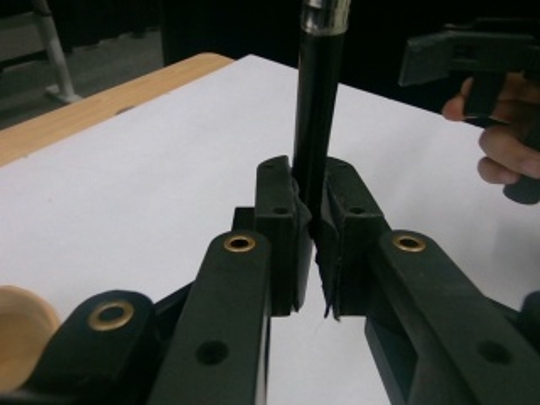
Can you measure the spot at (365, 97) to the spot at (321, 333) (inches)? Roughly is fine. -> Just about 16 inches.
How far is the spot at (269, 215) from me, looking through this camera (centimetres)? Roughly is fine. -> Around 8 centimetres.
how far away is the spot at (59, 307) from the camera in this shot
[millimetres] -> The spot at (59, 307) sits about 251 millimetres away.
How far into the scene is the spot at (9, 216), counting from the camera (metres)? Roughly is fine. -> It's 0.31 metres away.
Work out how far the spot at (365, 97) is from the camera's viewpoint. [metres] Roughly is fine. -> 0.55 metres.
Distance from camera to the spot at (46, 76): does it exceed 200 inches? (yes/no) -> No.
